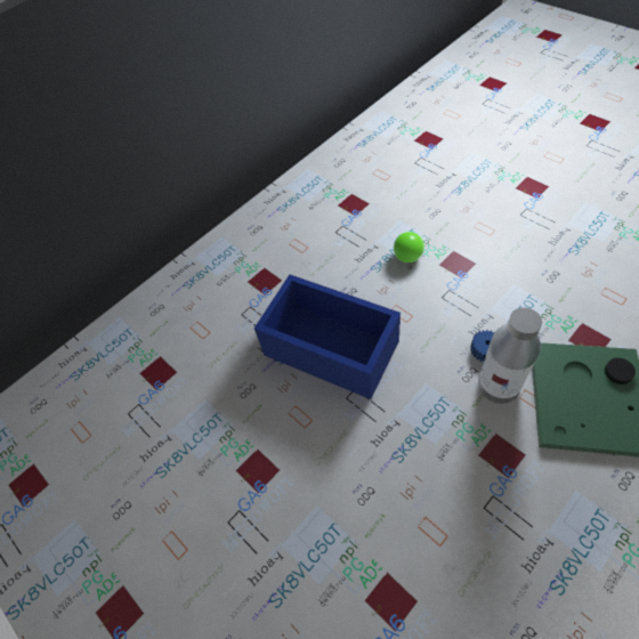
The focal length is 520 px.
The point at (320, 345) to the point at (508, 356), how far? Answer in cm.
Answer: approximately 23.5 cm
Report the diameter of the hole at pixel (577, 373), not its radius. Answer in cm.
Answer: approximately 3.1 cm
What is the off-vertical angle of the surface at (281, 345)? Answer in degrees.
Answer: approximately 1 deg
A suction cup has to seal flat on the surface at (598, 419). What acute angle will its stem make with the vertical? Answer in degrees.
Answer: approximately 0 deg
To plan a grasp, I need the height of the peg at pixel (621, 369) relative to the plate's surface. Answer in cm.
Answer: approximately 0.9 cm
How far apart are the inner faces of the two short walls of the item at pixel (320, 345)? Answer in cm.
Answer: approximately 13.4 cm
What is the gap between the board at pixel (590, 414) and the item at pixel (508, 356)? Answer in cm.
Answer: approximately 1.5 cm
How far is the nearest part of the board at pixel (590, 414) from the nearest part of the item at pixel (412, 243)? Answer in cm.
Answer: approximately 18.4 cm
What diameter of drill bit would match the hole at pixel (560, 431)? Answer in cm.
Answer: approximately 1.2 cm
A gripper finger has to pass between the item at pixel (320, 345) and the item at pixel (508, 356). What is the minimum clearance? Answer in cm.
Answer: approximately 10.6 cm
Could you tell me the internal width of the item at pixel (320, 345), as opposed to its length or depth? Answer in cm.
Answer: approximately 7.3 cm
